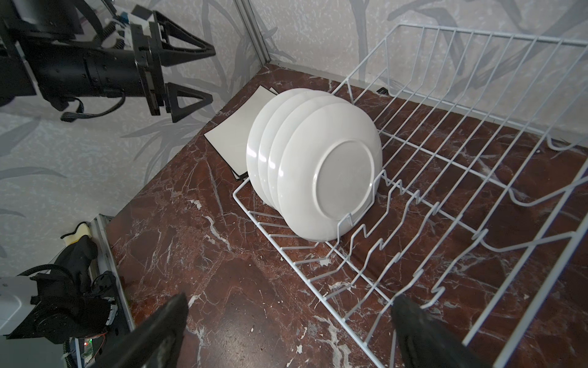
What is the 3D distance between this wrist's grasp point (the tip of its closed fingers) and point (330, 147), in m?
0.203

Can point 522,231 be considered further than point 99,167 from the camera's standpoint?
No

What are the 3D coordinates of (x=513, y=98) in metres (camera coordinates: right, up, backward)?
(0.395, 0.142, -0.360)

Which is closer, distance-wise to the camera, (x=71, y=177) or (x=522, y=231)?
(x=522, y=231)

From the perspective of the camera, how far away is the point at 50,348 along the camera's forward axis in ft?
1.450

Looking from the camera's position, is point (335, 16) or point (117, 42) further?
point (335, 16)

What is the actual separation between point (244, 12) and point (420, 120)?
60.3 centimetres

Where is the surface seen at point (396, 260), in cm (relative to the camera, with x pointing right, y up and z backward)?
(16.8, -10.7, -31.6)

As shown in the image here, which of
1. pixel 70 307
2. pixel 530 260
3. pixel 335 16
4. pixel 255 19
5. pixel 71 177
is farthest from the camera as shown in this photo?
pixel 255 19

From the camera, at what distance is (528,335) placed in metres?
0.243

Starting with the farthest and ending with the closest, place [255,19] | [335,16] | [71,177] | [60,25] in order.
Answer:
[255,19] > [71,177] > [335,16] > [60,25]

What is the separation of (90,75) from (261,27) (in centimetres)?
57.3

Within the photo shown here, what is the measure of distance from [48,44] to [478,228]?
609mm

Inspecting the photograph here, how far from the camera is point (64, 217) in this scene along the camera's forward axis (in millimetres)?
581

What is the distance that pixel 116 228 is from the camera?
57.5 cm

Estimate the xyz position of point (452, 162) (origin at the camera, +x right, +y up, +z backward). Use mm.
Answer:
(287, 37, -356)

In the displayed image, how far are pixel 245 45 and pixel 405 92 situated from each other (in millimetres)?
540

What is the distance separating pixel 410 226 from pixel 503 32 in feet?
1.014

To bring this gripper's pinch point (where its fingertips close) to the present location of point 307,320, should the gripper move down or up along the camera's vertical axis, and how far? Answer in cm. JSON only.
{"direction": "down", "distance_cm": 14.7}

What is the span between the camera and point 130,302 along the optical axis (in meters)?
0.445

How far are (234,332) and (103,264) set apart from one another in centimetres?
41.6

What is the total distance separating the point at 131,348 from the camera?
2.51 inches

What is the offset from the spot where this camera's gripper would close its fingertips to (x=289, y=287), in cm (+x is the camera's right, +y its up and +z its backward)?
(0.7, -11.3, -25.9)

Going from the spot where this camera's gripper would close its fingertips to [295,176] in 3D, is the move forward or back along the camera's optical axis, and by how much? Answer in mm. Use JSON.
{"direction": "forward", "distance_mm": 161}

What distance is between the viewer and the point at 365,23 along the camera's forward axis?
447mm

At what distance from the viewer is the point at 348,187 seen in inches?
11.40

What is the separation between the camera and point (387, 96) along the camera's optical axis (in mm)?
482
